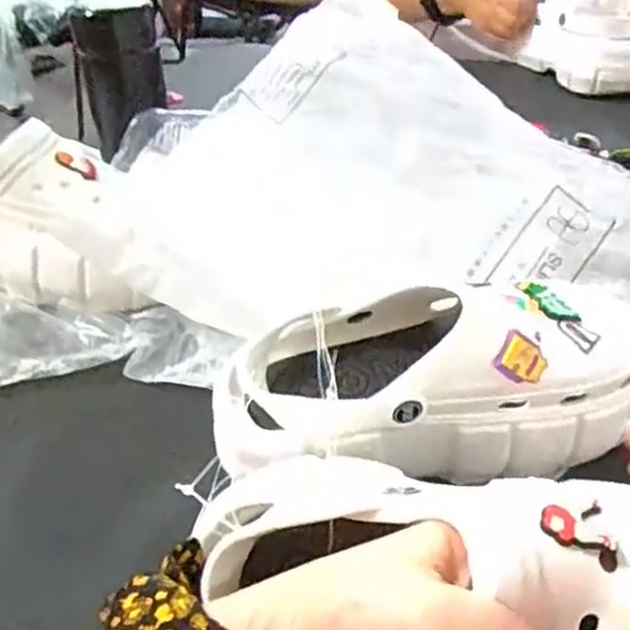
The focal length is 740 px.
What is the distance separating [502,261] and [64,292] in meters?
0.33

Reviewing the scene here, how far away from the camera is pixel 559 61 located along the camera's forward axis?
978mm

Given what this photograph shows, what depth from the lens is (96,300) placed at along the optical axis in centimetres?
58.2

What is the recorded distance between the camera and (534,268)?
0.52m

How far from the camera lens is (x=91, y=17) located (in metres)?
0.58

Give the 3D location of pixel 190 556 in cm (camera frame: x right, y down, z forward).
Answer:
(-4.9, 9.6, 29.5)

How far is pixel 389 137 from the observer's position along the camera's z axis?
1.877 feet

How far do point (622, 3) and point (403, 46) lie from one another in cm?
46.6

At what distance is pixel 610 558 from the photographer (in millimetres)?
241

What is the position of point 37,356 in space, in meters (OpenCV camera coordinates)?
(-0.195, 0.030, 0.534)

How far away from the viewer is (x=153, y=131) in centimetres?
57.6

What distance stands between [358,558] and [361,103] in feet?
1.31

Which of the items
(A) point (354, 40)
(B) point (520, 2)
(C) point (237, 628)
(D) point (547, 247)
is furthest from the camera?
(B) point (520, 2)

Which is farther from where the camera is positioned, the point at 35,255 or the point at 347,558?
the point at 35,255

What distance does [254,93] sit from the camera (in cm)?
51.0

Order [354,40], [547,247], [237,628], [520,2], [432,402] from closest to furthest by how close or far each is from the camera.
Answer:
[237,628] < [432,402] < [547,247] < [354,40] < [520,2]

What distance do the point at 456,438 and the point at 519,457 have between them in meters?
0.04

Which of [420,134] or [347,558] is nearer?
[347,558]

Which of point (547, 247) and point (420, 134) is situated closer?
point (547, 247)

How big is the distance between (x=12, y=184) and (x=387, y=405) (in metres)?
0.35

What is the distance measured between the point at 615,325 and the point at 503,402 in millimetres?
81

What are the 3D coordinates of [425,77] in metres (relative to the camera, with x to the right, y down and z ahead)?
(0.088, -0.188, 0.588)

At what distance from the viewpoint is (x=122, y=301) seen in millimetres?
583
